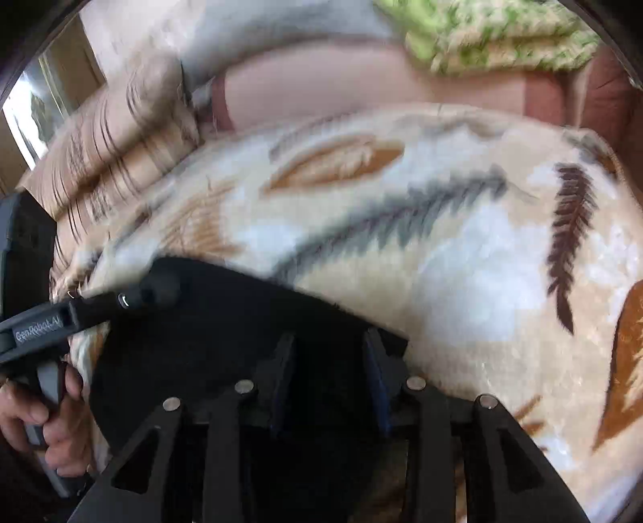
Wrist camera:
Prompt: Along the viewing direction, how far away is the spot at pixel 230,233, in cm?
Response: Approximately 22.4 cm.

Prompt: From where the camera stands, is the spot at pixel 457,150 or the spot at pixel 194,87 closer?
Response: The spot at pixel 457,150.

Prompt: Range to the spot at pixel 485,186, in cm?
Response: Approximately 15.9 cm.

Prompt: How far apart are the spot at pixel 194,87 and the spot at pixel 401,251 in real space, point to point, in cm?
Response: Approximately 69.6 cm.

